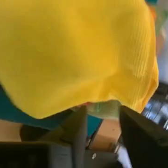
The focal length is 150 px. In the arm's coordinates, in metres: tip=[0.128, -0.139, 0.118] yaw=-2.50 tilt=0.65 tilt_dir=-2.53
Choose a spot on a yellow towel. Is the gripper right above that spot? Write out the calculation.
Yellow towel: pixel (55, 55)
Going straight down, the gripper lands at: (78, 95)
Offset right in the picture ≈ -0.017 m
Offset up in the picture ≈ 0.036 m
Picture right, in the arm's axes = (cos(yaw), sin(yaw)) = (cos(-2.50), sin(-2.50)) = (-0.801, -0.598)
Picture up, in the arm's axes = (-sin(yaw), cos(yaw)) = (0.598, -0.801)
Move = offset right × picture right + offset up × picture up = -0.017 × (-0.801, -0.598) + 0.036 × (0.598, -0.801) = (0.035, -0.019) m
New position = tip + move = (0.128, -0.139) + (0.035, -0.019) = (0.163, -0.158) m
Distance to move = √(0.035² + (-0.019)²) = 0.040 m
Lined up (within 0.02 m)? 0.040 ≥ 0.02, so no
